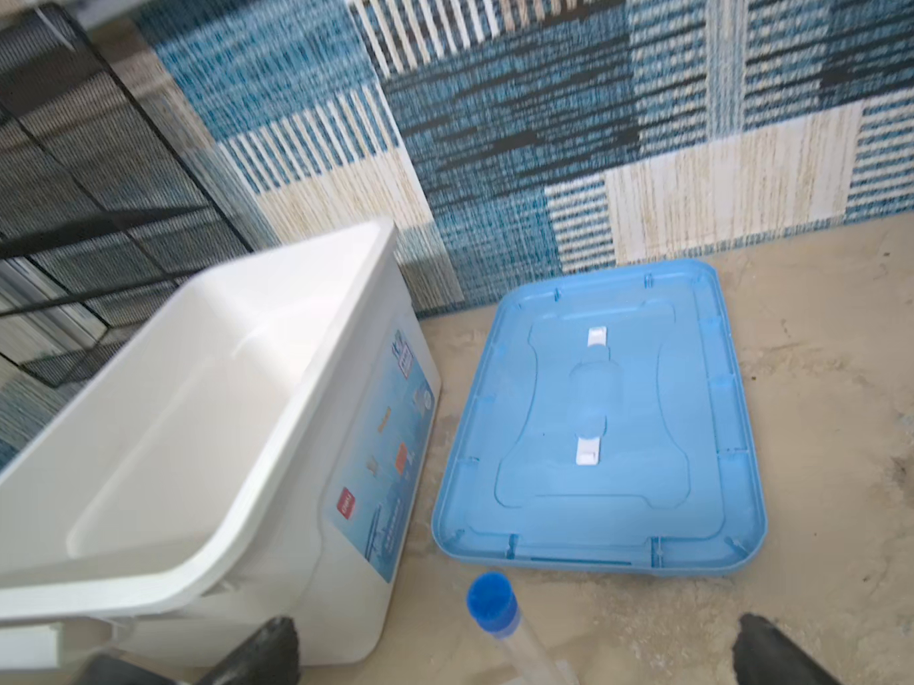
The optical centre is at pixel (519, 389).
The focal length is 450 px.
**Question:** Relative to the camera, what is the 3D location of the blue lid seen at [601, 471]? Give three values in centimetres along the axes x right, y up, z backward.
**Answer:** 6.8, -6.0, -36.4

